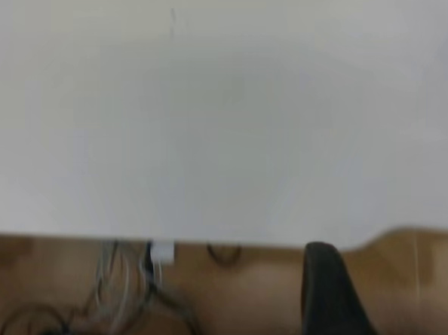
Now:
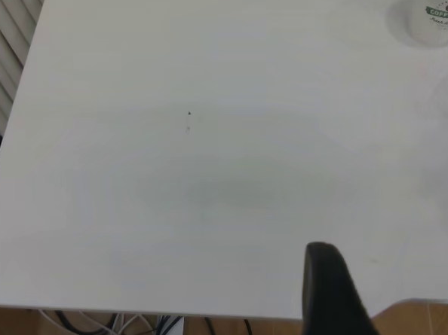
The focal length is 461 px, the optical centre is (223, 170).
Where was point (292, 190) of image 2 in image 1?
[284, 114]
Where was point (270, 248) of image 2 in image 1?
[259, 175]
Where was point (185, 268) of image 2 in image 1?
[171, 196]
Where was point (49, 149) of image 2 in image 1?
[18, 66]
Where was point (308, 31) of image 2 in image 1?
out of view
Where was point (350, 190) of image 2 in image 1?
[346, 113]
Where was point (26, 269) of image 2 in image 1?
[5, 197]
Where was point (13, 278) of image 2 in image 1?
out of view
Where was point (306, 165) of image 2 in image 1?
[300, 86]
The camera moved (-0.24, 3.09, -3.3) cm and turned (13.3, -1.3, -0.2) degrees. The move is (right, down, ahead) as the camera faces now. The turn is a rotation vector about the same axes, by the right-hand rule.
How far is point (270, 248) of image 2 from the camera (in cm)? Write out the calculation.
Same point in image 1: (259, 175)
Lens distortion: small
With the camera's turn undone = (259, 175) rotated by (-13.3, 1.3, 0.2) degrees = (271, 285)
Parallax in y = 285 - 248 = 37 px
Pixels from centre = 285 - 170 = 115 px
Depth = (focal length × move down - pixels from centre × move ahead) / parallax = (461 × 3.09 - 115 × (-3.3)) / 37 = (1424.49 - (-379.5)) / 37 = 1803.99 / 37 = 48.8 cm
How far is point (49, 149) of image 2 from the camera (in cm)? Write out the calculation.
Same point in image 1: (18, 66)
Lens distortion: small
With the camera's turn undone = (18, 66) rotated by (-13.3, 1.3, 0.2) degrees = (35, 175)
Parallax in y = 175 - 149 = 26 px
Pixels from centre = 175 - 170 = 5 px
Depth = (focal length × move down - pixels from centre × move ahead) / parallax = (461 × 3.09 - 5 × (-3.3)) / 26 = (1424.49 - (-16.5)) / 26 = 1440.99 / 26 = 55.4 cm
